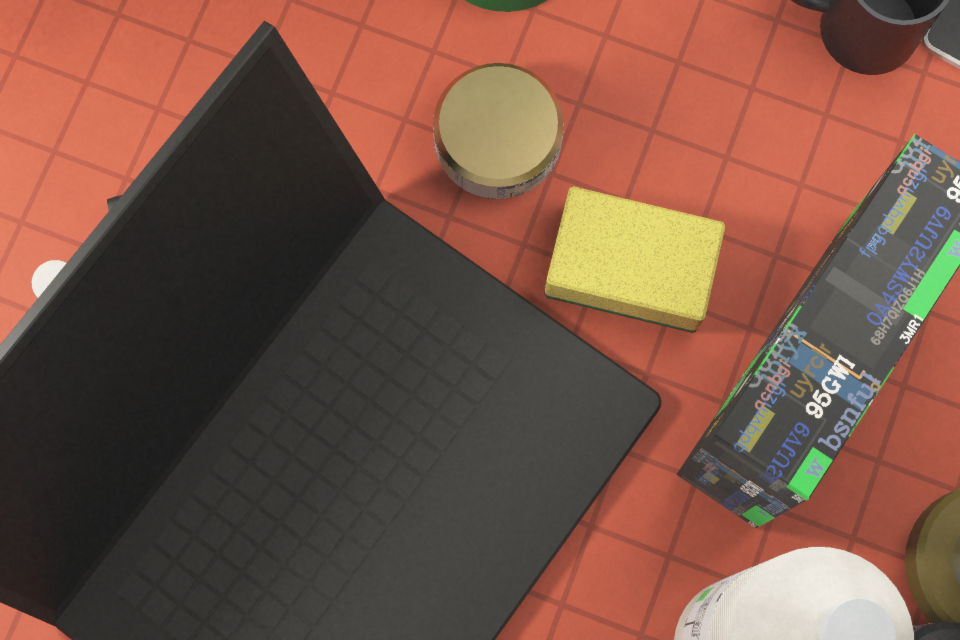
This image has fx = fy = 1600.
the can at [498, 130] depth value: 103.7 cm
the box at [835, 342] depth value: 87.0 cm
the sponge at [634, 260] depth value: 101.3 cm
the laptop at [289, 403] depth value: 101.9 cm
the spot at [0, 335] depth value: 104.2 cm
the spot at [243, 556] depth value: 99.8 cm
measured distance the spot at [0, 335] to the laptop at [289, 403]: 19.7 cm
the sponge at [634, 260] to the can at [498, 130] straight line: 12.3 cm
